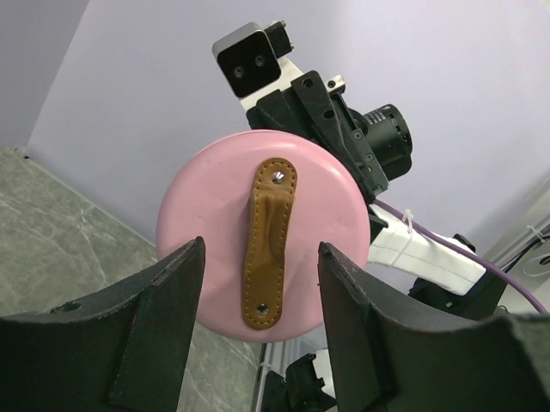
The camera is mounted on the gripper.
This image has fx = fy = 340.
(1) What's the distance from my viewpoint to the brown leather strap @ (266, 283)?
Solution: About 15.8 cm
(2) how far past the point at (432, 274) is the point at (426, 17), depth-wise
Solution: About 20.9 cm
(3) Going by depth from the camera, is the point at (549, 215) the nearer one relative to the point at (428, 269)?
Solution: No
